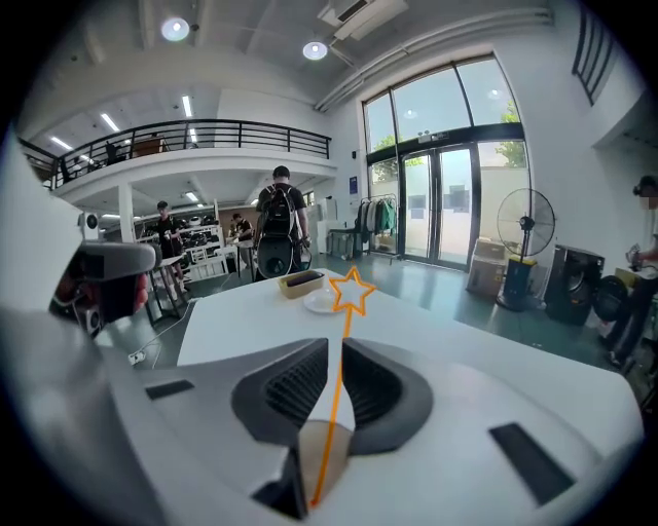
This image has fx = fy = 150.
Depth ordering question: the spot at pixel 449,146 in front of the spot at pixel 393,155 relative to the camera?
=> Yes
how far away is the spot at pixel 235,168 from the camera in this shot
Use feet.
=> 9.5 feet, roughly.
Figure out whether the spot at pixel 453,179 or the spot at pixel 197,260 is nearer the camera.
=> That's the spot at pixel 453,179.
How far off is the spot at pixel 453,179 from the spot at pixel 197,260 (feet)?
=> Around 20.5 feet.
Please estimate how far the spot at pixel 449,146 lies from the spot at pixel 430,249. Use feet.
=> Just about 7.3 feet.
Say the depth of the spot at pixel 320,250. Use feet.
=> It's about 16.9 feet away.
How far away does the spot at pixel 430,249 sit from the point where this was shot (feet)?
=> Maybe 10.4 feet.
